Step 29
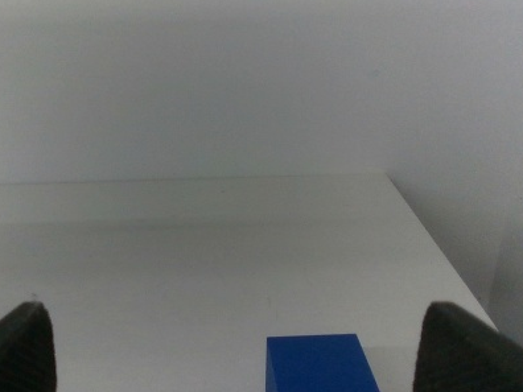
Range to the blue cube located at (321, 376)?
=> about 31.6 centimeters
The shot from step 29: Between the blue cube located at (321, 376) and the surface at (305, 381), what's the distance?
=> about 0.9 centimeters
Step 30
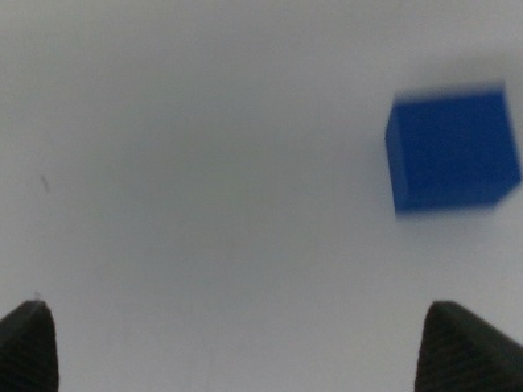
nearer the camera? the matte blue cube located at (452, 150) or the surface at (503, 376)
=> the surface at (503, 376)
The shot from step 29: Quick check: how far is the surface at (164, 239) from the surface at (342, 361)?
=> about 25.2 centimeters
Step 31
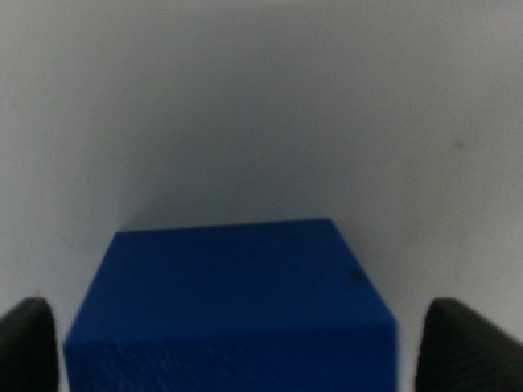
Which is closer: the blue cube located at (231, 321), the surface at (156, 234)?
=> the blue cube located at (231, 321)
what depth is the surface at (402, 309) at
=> about 15.8 centimeters
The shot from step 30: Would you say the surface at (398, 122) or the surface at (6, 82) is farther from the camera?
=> the surface at (6, 82)
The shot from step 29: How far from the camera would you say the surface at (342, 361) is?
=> about 32.7 centimeters
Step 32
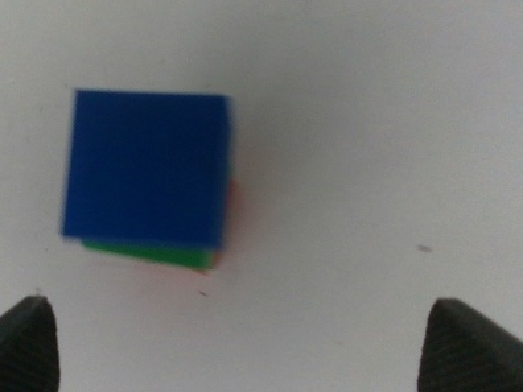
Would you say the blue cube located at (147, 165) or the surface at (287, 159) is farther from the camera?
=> the surface at (287, 159)
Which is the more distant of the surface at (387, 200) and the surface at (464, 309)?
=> the surface at (387, 200)
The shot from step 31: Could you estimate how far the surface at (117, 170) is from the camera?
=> about 14.2 centimeters
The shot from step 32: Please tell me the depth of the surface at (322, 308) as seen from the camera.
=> about 32.4 centimeters
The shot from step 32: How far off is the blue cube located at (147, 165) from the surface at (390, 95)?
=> about 19.3 centimeters
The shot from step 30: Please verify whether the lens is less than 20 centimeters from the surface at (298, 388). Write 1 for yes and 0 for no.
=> 0
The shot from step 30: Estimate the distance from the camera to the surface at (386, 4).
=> about 37.0 centimeters
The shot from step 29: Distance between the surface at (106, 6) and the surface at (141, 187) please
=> about 19.1 centimeters
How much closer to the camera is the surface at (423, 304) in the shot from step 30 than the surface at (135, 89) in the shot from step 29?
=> 28.1 centimeters
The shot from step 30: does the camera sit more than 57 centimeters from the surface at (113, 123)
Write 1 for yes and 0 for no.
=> 0
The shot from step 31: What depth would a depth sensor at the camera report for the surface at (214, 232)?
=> about 14.5 centimeters
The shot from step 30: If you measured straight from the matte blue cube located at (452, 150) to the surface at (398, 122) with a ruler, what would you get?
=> about 2.8 centimeters
